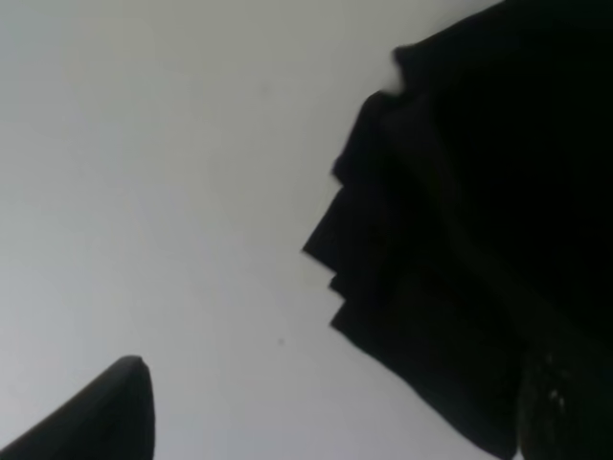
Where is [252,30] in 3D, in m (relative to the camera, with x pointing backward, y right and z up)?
(-0.303, -0.027, 0.102)

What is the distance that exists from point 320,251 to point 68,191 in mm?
135

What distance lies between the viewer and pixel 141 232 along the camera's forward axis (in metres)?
0.309

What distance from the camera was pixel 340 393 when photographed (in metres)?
0.319

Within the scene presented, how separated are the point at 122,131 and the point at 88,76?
32mm

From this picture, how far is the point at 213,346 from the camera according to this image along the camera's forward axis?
31.5 cm

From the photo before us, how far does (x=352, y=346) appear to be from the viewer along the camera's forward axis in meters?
0.316

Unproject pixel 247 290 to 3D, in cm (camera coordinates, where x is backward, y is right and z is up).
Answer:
(-31.3, -3.1, -3.4)

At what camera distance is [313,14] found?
0.304 meters

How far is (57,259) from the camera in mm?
308

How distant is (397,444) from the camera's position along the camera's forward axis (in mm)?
321

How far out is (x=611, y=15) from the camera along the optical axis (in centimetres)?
24.0

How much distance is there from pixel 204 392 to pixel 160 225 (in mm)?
93

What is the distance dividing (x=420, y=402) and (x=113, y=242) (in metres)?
0.186

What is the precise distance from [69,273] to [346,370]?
0.511 ft

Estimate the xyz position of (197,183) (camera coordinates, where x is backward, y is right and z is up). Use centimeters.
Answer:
(-30.8, -5.7, 2.3)

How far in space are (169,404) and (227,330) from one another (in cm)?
5.1

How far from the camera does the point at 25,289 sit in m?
0.308
